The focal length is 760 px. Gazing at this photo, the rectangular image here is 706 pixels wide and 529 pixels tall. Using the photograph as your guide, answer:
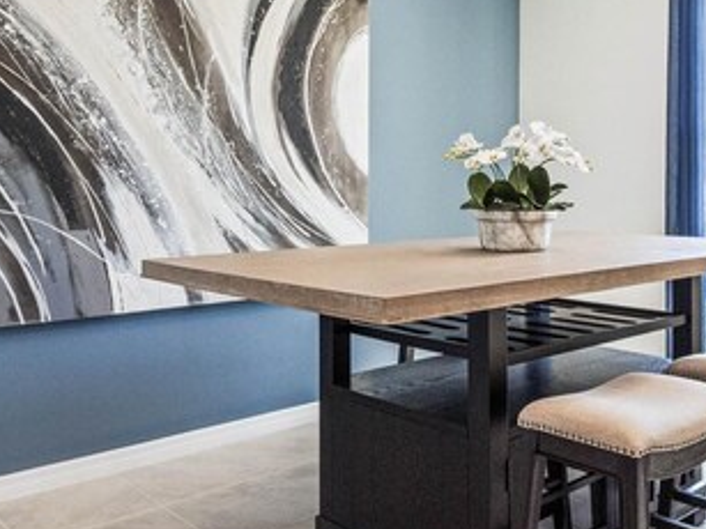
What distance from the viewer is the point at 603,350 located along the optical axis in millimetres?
2677

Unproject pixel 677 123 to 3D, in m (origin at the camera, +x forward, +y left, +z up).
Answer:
(3.59, -1.59, 0.69)

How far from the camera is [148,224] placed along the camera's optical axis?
3.01m

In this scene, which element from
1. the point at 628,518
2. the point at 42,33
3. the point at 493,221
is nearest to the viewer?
the point at 628,518

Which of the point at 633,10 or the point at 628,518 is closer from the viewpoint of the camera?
the point at 628,518

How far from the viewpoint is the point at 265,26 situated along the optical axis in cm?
328

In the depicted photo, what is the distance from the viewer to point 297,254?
218 cm

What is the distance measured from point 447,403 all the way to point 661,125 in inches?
99.1

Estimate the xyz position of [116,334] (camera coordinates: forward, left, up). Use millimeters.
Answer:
(3043, 900, -257)

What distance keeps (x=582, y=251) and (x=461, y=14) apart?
96.6 inches

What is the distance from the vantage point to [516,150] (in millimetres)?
2197

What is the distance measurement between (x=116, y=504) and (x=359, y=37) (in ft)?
7.38

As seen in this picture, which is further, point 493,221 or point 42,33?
point 42,33

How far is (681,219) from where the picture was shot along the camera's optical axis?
3604mm

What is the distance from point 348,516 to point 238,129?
1.69m

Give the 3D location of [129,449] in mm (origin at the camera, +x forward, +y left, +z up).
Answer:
(3104, 851, -701)

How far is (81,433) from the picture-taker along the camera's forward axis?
2.99 m

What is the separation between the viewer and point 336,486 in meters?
2.27

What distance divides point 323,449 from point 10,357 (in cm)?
122

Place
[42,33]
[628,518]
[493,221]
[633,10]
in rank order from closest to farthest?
[628,518] → [493,221] → [42,33] → [633,10]

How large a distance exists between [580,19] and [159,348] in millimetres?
2860

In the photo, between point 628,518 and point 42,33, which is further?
point 42,33

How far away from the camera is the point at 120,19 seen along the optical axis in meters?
2.86
